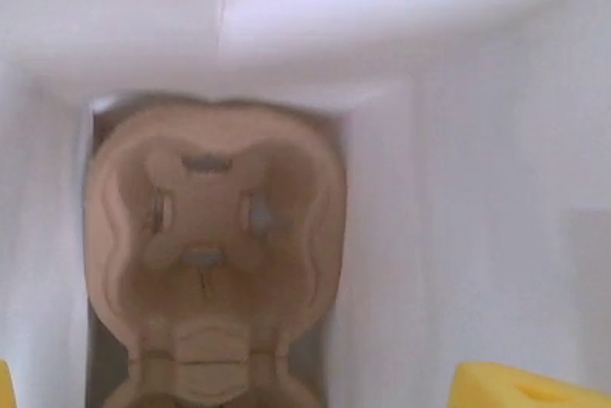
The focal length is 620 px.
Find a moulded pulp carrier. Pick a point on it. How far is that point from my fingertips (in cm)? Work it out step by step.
Where the fingertips would meet: pixel (229, 390), depth ≈ 9.4 cm
Moulded pulp carrier: pixel (211, 239), depth ≈ 28.0 cm
Ahead = object depth − fingertip depth = 28.0 − 9.4 = 18.6 cm
Right of the fingertips ≈ -0.6 cm
Down from the fingertips ≈ 0.0 cm
Straight-line distance = √(ahead² + right² + down²) = √(18.6² + (-0.6)² + 0.0²) = 18.6 cm
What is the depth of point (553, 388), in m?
0.080
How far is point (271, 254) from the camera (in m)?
0.277
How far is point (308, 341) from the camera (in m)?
0.265
